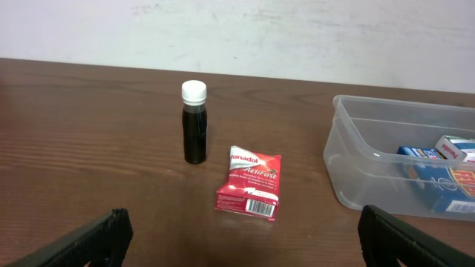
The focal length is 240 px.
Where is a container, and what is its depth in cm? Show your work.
Position in the image: (378, 124)
Edge pixels: (396, 213), (407, 101)
Size in the image = sqrt((407 - 396)^2 + (213 - 101)^2) = 113 px
Physical size ≈ 14.8 cm
Depth = focal length * physical size / size in the image = 240 * 14.8 / 113 = 31.4 cm
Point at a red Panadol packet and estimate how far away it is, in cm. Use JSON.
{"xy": [248, 193], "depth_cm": 26.7}
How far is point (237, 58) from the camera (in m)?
0.580
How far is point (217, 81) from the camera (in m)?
0.570
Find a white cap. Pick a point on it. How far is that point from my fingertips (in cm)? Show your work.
Where the fingertips would meet: at (237, 219), depth ≈ 9.5 cm
White cap: at (194, 87), depth ≈ 28.4 cm
Ahead = object depth - fingertip depth = 28.4 - 9.5 = 18.9 cm
Right of the fingertips ≈ -5.3 cm
Down from the fingertips ≈ -8.8 cm
Total distance = sqrt(ahead^2 + right^2 + down^2) = sqrt(18.9^2 + (-5.3)^2 + (-8.8)^2) = 21.5 cm
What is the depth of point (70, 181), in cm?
29.7
